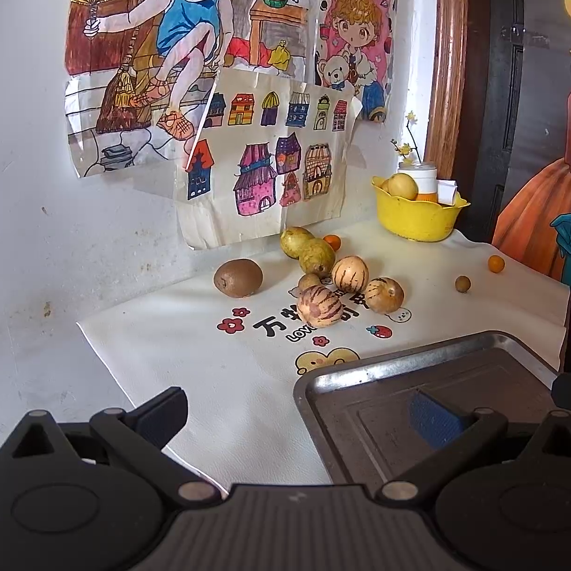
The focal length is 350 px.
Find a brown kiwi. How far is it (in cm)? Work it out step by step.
Pixel: (238, 278)
Endpoints: (214, 282), (262, 274)
Size in the image = sqrt((262 - 214)^2 + (282 - 274)^2) = 49 px
Physical size ≈ 6.4 cm
Distance from the camera = focal length * physical size / size in the image = 350 * 6.4 / 49 = 45.7 cm
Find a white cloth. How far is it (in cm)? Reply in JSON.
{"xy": [244, 432], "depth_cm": 27.4}
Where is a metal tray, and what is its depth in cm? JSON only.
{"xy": [353, 407], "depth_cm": 30.8}
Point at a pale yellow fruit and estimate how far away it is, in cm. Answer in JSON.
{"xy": [400, 185], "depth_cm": 59.8}
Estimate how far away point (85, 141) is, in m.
0.294
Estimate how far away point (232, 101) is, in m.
0.398
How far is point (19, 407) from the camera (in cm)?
34.3
